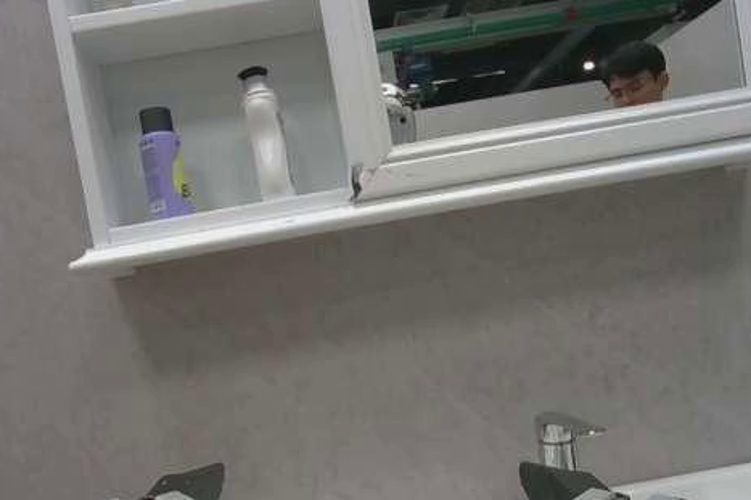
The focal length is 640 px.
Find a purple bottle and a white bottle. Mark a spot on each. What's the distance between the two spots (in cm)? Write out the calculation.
Purple bottle: at (161, 143), depth ≈ 66.2 cm
White bottle: at (261, 100), depth ≈ 66.7 cm
Offset in the image plane ≈ 11.4 cm
Depth offset = 66.7 − 66.2 = 0.5 cm
Distance = √(offset in the image plane² + depth offset²) = √(11.4² + 0.5²) = 11.4 cm
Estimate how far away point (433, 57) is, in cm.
67.2
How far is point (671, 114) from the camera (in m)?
0.652
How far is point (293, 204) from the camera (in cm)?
65.9
